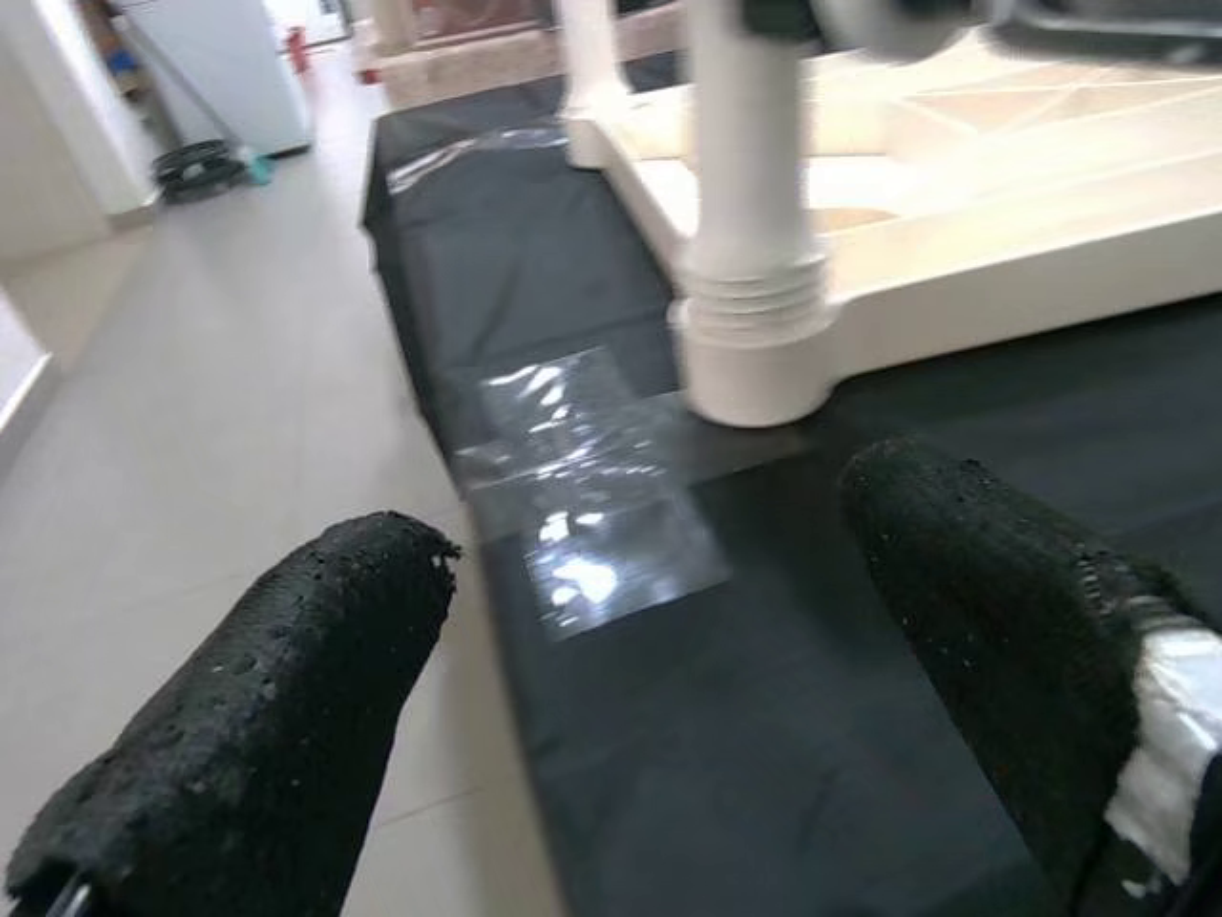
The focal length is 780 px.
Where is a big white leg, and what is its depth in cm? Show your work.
Pixel: (579, 109)
Endpoints: (567, 84), (624, 80)
Size in the image = √((624 - 567)² + (84 - 80)²) = 57 px
Real size ≈ 3.7 cm
Distance = focal length · real size / size in the image = 780 · 3.7 / 57 = 50.6 cm
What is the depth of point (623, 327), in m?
0.35
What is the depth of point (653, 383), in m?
0.31
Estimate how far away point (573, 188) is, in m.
0.50
